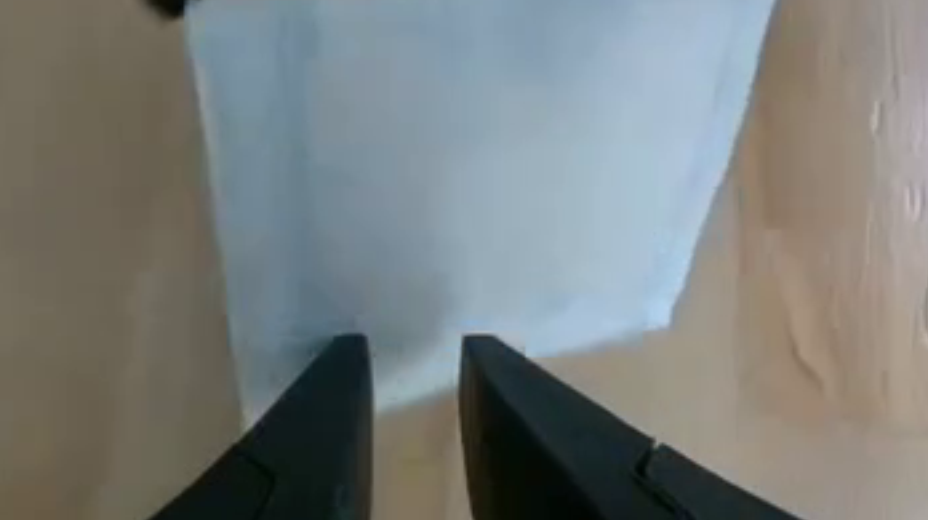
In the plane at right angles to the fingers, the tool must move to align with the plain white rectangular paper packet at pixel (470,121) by 0.003 metres to the right and 0.034 metres up.
